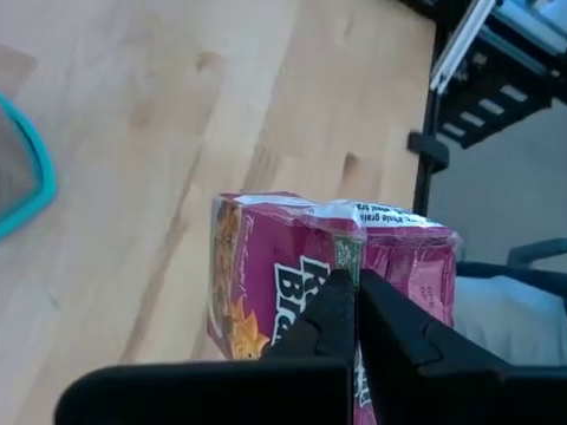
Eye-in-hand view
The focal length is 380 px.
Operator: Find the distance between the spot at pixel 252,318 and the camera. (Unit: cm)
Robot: I'd say 14.7 centimetres.
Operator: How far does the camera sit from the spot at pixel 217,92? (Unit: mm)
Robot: About 373 millimetres from the camera.
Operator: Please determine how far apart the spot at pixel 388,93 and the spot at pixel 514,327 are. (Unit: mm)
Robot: Estimated: 519 millimetres.
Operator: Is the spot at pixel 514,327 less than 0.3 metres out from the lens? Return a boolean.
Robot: false
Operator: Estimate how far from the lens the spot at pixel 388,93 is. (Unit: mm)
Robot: Its depth is about 449 millimetres.
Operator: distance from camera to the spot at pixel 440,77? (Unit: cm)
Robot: That's 47.4 centimetres.
